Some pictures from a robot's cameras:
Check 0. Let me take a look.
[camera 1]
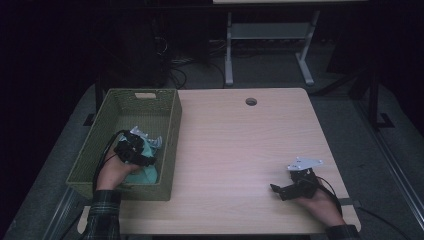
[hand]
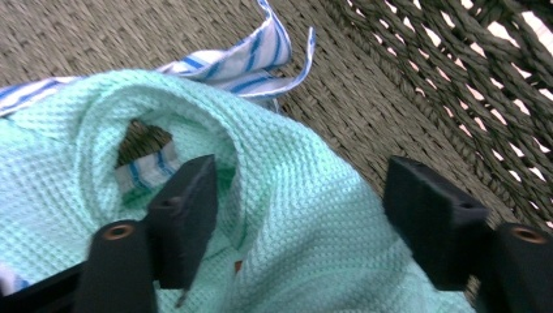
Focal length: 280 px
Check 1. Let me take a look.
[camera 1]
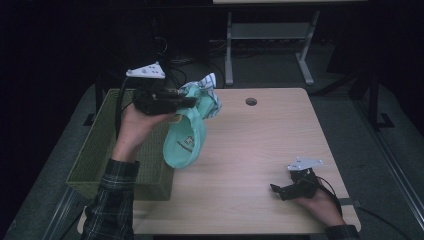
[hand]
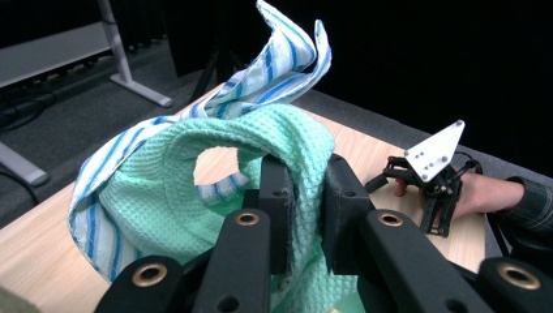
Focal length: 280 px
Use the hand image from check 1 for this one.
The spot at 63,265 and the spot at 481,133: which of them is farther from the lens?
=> The more distant is the spot at 481,133.
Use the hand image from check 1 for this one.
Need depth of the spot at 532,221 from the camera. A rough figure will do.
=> That's 411 mm.
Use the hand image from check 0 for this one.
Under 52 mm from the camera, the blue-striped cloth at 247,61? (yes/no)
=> No.
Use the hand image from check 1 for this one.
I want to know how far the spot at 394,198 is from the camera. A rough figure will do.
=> The depth is 483 mm.
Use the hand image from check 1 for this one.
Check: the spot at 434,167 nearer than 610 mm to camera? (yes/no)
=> Yes.
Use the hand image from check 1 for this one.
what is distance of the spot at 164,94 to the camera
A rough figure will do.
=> 1829 mm from the camera.
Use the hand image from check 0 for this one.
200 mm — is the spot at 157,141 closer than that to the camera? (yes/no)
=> Yes.
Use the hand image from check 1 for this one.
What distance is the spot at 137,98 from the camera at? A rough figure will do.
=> Approximately 1768 mm.
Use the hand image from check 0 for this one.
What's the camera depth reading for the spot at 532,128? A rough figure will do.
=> That's 104 mm.
